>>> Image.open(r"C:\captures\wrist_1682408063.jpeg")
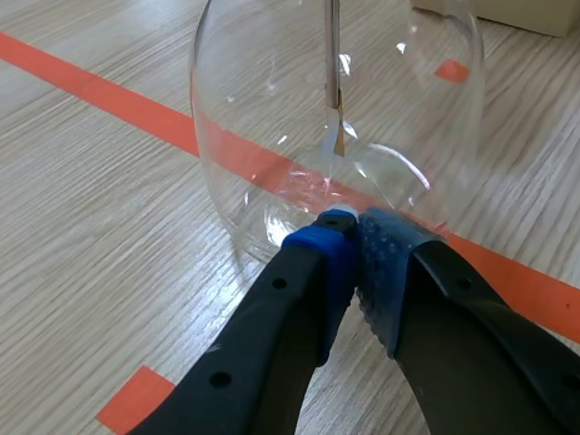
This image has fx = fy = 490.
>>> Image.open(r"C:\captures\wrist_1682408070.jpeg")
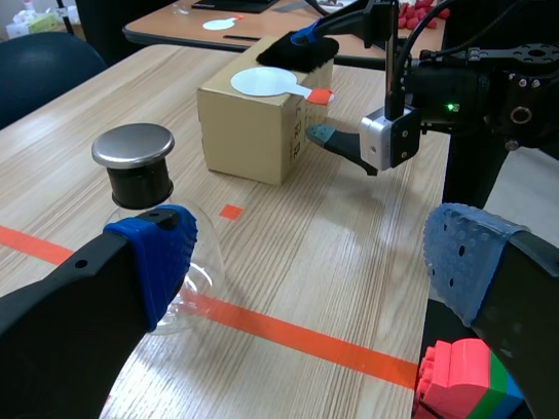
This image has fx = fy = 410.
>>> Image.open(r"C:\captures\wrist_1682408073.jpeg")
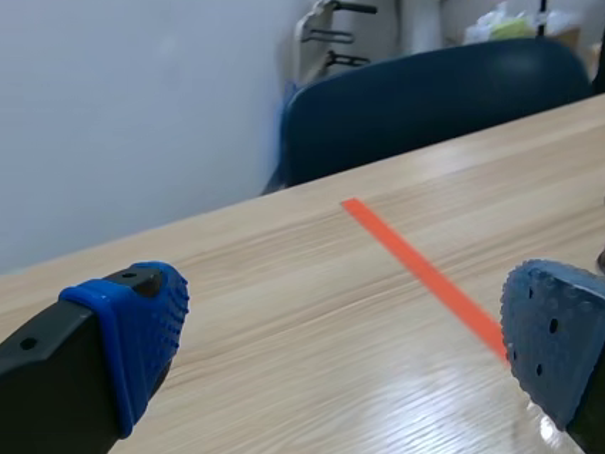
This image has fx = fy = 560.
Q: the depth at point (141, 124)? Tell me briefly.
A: About 122.9 cm from the camera.
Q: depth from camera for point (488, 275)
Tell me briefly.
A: About 44.8 cm.
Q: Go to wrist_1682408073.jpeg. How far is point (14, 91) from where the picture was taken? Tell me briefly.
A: Roughly 91.5 cm from the viewpoint.
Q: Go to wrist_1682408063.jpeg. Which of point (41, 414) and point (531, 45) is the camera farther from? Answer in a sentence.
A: Point (531, 45) is further.
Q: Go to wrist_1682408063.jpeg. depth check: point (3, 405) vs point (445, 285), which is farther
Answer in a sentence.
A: Point (3, 405), it's more distant.
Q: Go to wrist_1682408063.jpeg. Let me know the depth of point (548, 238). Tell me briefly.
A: 17.4 cm from the camera.
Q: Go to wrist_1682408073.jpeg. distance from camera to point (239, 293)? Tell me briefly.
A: 46.8 cm or so.
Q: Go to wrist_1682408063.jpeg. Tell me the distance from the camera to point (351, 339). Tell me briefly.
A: Maybe 15.7 cm.
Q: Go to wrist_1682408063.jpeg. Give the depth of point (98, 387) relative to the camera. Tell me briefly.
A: Approximately 15.7 cm.
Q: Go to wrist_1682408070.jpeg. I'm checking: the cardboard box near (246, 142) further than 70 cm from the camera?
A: No.
